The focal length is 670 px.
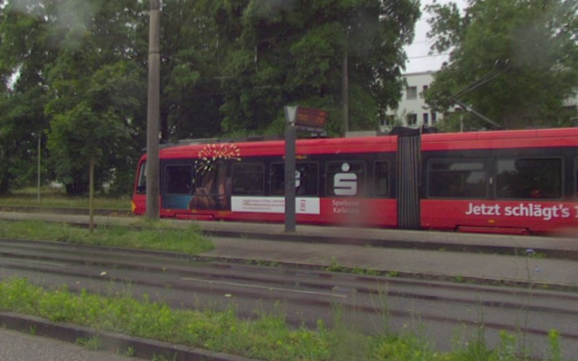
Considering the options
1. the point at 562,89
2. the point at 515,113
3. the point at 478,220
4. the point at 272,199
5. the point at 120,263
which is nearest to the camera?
the point at 120,263

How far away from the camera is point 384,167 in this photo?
23452 millimetres

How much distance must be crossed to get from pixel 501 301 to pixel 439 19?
42.9 metres

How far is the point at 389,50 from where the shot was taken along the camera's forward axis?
36428 millimetres

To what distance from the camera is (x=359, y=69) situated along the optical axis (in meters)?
39.9

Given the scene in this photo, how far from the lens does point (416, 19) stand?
3735 centimetres

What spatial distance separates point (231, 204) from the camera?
2644cm

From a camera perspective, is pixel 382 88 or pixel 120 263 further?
pixel 382 88

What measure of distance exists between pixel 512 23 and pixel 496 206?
23.0 metres

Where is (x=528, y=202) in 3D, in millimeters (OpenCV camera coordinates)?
(6854, 612, 21129)

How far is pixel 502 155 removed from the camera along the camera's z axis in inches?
846

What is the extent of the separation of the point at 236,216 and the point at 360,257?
11.7 metres

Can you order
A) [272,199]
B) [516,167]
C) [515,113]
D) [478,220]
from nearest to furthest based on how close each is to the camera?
[478,220], [516,167], [272,199], [515,113]

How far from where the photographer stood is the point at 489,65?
45535 millimetres

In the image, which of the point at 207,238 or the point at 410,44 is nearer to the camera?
the point at 207,238

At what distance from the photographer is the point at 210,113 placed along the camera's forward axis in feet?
153

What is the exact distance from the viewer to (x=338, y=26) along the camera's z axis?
33749mm

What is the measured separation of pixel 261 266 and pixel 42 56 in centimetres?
3892

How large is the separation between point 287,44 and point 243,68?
2593 mm

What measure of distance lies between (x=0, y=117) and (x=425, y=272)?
38288mm

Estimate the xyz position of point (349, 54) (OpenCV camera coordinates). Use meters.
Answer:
(3.10, -6.52, 36.70)

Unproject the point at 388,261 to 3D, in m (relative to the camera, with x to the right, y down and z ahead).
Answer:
(1.96, 1.61, 14.28)

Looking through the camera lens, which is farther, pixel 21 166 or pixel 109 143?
pixel 21 166
